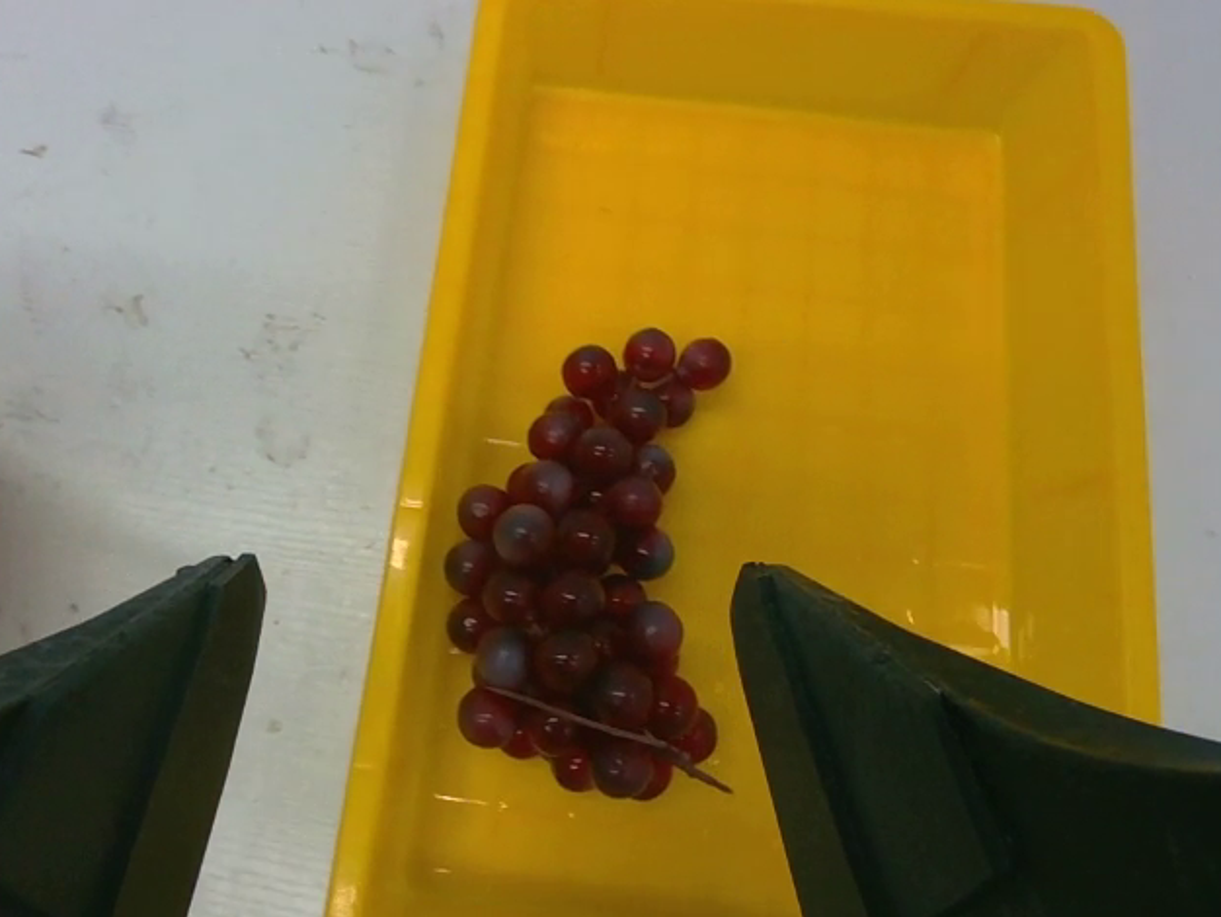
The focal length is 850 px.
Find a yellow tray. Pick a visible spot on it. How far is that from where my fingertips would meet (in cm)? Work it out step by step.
Where the fingertips would meet: at (493, 571), depth ≈ 14.9 cm
Yellow tray: at (812, 180), depth ≈ 37.2 cm
Forward = object depth − fingertip depth = 37.2 − 14.9 = 22.3 cm
Right of the fingertips ≈ 13.6 cm
Down from the fingertips ≈ -14.5 cm
Straight-line distance = √(forward² + right² + down²) = √(22.3² + 13.6² + (-14.5)²) = 29.9 cm
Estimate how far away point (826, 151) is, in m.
0.376
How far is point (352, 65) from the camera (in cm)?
39.3
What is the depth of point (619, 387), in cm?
31.9
